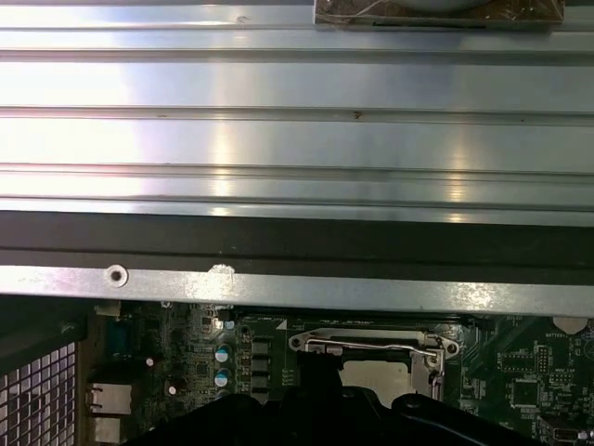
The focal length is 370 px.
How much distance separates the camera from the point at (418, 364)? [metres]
Maybe 0.219 m.
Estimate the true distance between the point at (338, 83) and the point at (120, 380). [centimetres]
Best guess: 23.1 cm.
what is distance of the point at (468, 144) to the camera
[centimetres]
24.6 cm.
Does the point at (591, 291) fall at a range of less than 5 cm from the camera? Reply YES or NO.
NO
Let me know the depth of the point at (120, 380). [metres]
That's 0.208 m.
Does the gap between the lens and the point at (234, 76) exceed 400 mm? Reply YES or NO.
NO
